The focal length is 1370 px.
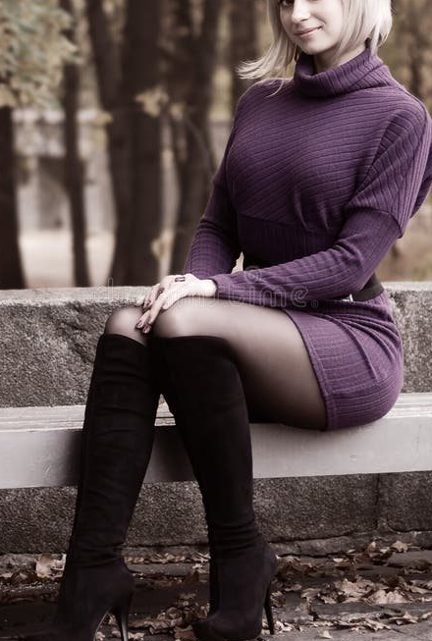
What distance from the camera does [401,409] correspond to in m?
3.97

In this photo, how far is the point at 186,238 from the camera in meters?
11.7

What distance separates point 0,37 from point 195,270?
407cm

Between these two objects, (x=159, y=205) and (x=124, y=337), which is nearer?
(x=124, y=337)

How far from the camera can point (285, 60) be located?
4.01 metres

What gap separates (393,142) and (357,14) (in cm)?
39

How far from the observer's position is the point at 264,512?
4.73 m

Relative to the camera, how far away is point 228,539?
3551mm

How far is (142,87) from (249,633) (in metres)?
8.71

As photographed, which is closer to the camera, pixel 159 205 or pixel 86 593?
pixel 86 593

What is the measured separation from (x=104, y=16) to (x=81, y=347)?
946cm

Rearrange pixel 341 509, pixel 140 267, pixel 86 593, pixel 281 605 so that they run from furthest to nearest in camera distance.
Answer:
pixel 140 267, pixel 341 509, pixel 281 605, pixel 86 593

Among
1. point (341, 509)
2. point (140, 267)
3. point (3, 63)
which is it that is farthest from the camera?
point (140, 267)

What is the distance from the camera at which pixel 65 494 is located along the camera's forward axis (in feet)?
14.9

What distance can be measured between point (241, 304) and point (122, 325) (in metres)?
0.32

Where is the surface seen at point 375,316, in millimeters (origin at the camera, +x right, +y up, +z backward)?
(440, 11, -3787)

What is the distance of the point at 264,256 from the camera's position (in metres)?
3.92

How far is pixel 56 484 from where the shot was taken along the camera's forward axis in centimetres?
359

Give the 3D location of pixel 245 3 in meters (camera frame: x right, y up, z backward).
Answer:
(0.35, 3.75, -16.13)

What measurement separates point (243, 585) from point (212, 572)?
4.2 inches

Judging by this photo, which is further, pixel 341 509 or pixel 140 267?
pixel 140 267

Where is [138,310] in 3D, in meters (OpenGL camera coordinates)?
(-0.20, 0.03, -3.54)

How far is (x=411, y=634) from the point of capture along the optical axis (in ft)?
12.1
